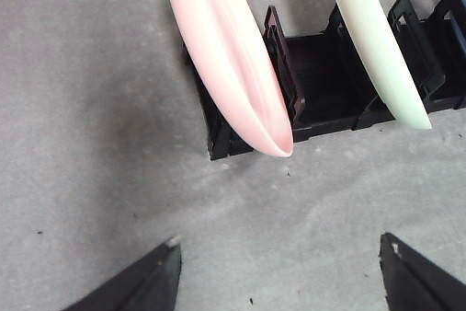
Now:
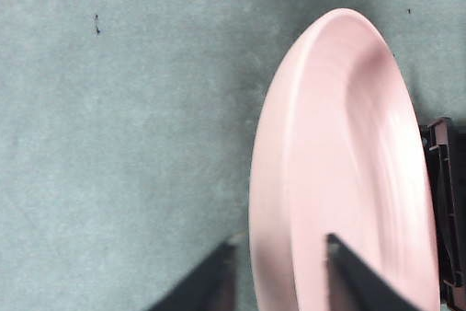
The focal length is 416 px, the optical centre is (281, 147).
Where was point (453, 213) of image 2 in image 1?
[285, 56]
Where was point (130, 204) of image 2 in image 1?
[56, 103]
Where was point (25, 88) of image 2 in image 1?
out of view
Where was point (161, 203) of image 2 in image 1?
[82, 101]
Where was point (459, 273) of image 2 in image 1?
[294, 87]
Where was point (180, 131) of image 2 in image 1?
[91, 52]
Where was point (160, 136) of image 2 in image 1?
[75, 56]
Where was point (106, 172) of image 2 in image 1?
[32, 83]
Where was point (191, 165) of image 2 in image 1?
[103, 74]
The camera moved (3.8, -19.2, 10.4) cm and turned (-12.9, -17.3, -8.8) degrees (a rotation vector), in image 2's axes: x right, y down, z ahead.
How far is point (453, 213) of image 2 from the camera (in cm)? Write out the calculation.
Same point in image 1: (285, 56)
Lens distortion: small
Without the rotation = (285, 56) rotated by (12.9, 17.3, 8.8) degrees = (445, -46)
Parallax in y = -46 − 213 = -259 px
Pixels from centre = -46 − 147 = -193 px
Depth = (focal length × move down − pixels from centre × move ahead) ÷ parallax = (416 × (-19.2) − (-193) × 10.4) ÷ (-259) = (-7987.2 − (-2007.2)) ÷ (-259) = -5980 ÷ (-259) = 23.1 cm
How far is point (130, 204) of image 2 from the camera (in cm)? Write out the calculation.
Same point in image 1: (56, 103)
Lens distortion: small
Without the rotation = (56, 103) rotated by (12.9, 17.3, 8.8) degrees = (207, -10)
Parallax in y = -10 − 204 = -214 px
Pixels from centre = -10 − 147 = -157 px
Depth = (focal length × move down − pixels from centre × move ahead) ÷ parallax = (416 × (-19.2) − (-157) × 10.4) ÷ (-214) = (-7987.2 − (-1632.8)) ÷ (-214) = -6354.4 ÷ (-214) = 29.7 cm
